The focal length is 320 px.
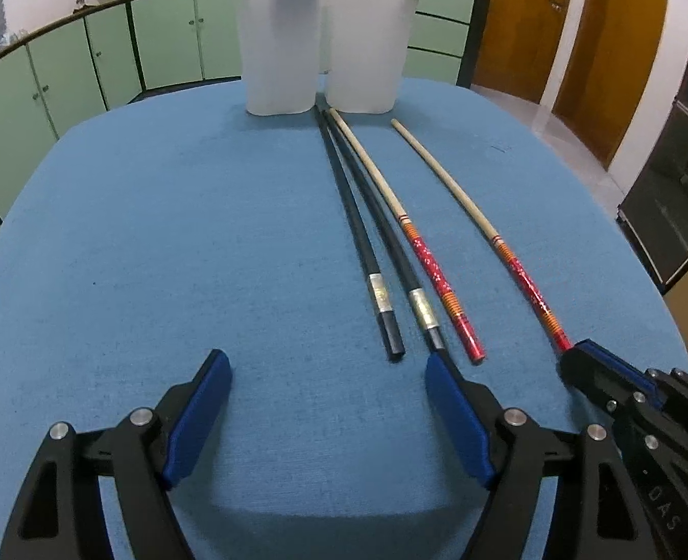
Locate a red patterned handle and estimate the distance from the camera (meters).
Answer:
[434, 273], 0.149 meters

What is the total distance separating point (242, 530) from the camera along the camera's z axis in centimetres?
8.1

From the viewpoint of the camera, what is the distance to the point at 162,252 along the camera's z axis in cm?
15.0

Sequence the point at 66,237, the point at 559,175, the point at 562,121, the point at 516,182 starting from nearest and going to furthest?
1. the point at 66,237
2. the point at 516,182
3. the point at 559,175
4. the point at 562,121

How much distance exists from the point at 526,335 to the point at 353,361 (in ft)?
0.29

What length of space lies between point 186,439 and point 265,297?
78 millimetres

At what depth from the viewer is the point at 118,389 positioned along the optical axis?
0.342 feet

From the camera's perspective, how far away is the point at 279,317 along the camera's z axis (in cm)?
13.4

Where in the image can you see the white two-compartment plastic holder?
(286, 51)

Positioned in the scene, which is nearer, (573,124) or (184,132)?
(184,132)

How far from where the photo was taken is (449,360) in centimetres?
10.6

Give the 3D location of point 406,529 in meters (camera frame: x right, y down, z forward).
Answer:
(0.024, 0.089, 0.085)

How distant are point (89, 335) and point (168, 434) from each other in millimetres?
97

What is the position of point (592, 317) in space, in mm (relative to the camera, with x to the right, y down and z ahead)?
(151, 23, 145)

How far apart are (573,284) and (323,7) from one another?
0.26 metres

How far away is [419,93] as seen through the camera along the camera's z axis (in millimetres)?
314

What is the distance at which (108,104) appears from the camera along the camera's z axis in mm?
1189

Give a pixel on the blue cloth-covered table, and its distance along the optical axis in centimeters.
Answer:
(122,246), 15.0 centimeters

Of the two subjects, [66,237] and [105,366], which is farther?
[66,237]

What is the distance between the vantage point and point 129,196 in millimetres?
177
